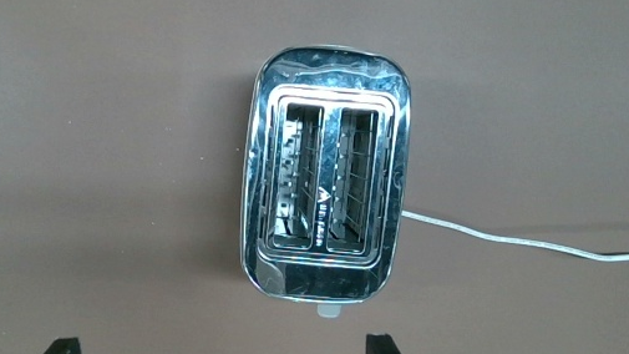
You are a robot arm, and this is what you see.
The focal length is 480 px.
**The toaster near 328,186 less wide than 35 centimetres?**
yes

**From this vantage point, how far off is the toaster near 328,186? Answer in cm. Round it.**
47

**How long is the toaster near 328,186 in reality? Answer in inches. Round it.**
10

